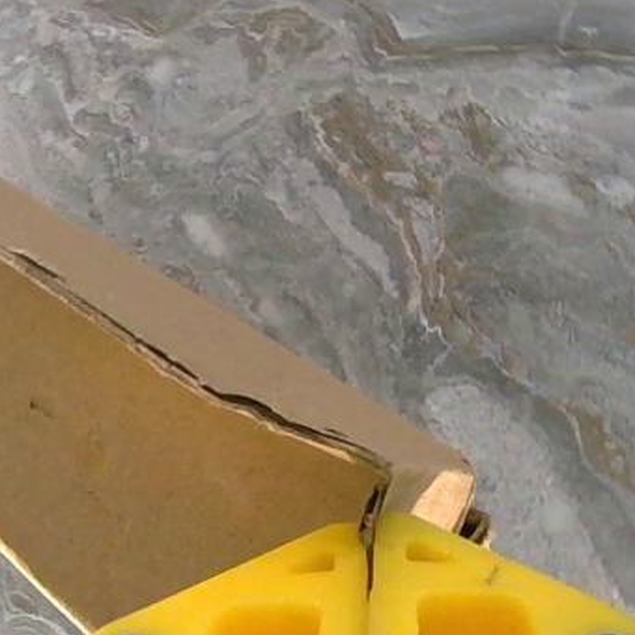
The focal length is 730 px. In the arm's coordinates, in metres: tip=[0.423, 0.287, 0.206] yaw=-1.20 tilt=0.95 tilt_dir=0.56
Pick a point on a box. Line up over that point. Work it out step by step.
Box: pixel (77, 432)
Going straight down, the gripper lands at: (502, 625)
Offset right in the image ≈ -0.047 m
Offset up in the image ≈ 0.020 m
Image right, in the arm's axes = (cos(yaw), sin(yaw)) = (cos(-1.20), sin(-1.20)) = (0.362, -0.932)
Image up, in the arm's axes = (-sin(yaw), cos(yaw)) = (0.932, 0.362)
Move = offset right × image right + offset up × image up = -0.047 × (0.362, -0.932) + 0.020 × (0.932, 0.362) = (0.002, 0.051) m
Goal = tip + move = (0.423, 0.287) + (0.002, 0.051) = (0.425, 0.338) m
Distance to move = √(0.002² + 0.051²) = 0.051 m
Lined up to begin with (within 0.02 m)? 0.051 ≥ 0.02, so no
